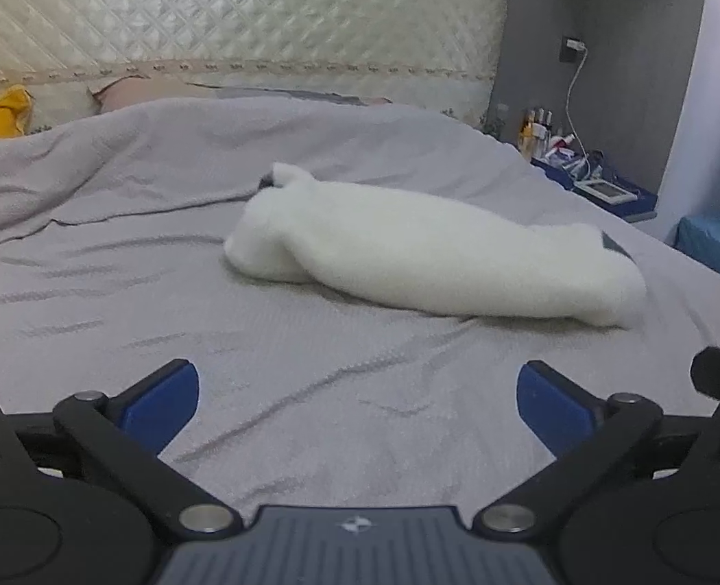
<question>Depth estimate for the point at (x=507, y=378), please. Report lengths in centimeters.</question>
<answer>49.5</answer>
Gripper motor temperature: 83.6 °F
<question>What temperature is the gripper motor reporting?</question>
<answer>The gripper motor is reporting 83.6 °F.</answer>
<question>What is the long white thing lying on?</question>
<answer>A bed with a greyish cover</answer>
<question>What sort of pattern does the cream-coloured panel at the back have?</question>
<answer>It has a quilted pattern of diamond shapes.</answer>
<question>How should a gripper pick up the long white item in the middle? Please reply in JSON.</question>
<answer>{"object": "long white soft-looking item", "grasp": "close the jaws across its narrow middle", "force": "gentle", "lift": "slowly, letting the ends sag"}</answer>
